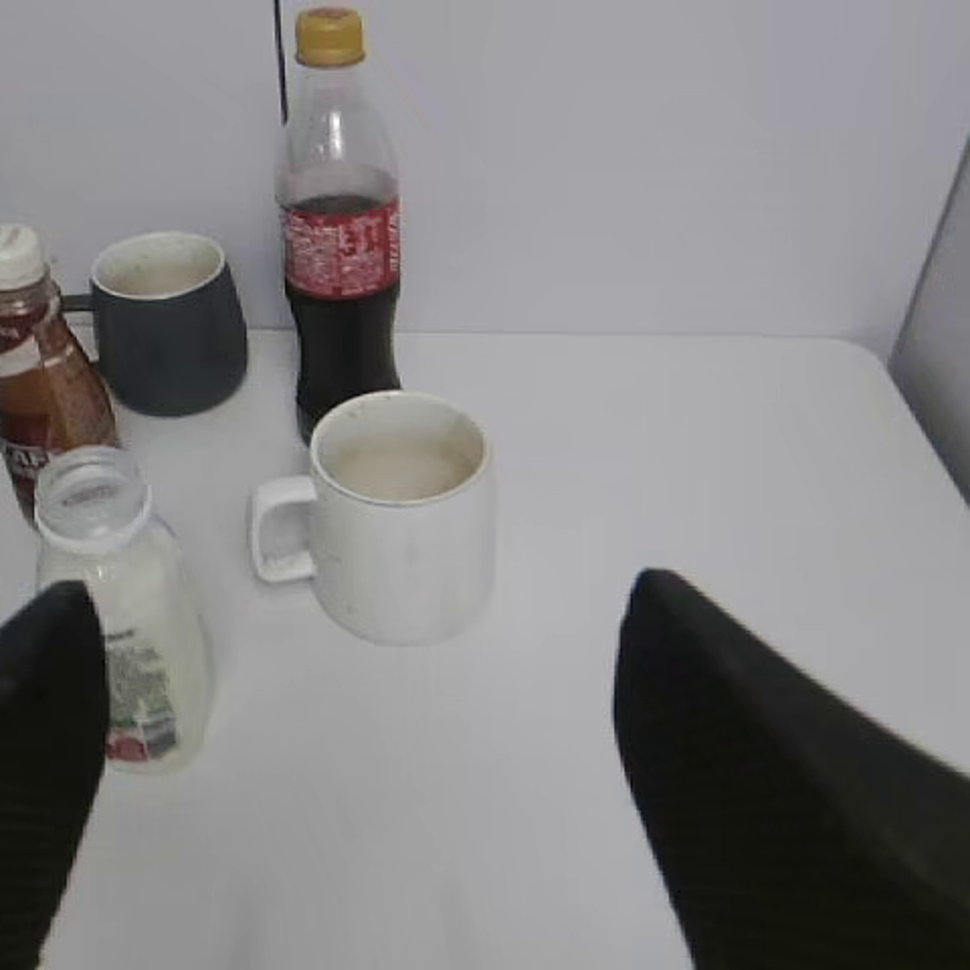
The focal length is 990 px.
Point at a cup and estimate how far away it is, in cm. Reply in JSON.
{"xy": [399, 504], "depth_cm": 41.0}
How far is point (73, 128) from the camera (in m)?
0.60
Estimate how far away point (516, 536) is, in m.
0.51
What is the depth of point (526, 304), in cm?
64.2
